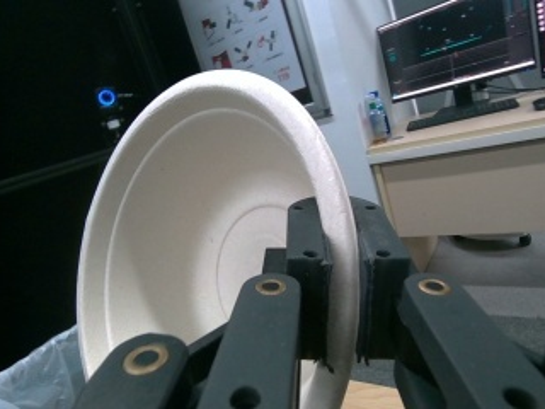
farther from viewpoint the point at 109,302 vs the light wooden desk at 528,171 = light wooden desk at 528,171
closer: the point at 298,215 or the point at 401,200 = point at 298,215
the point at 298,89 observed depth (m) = 1.53
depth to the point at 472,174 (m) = 1.31
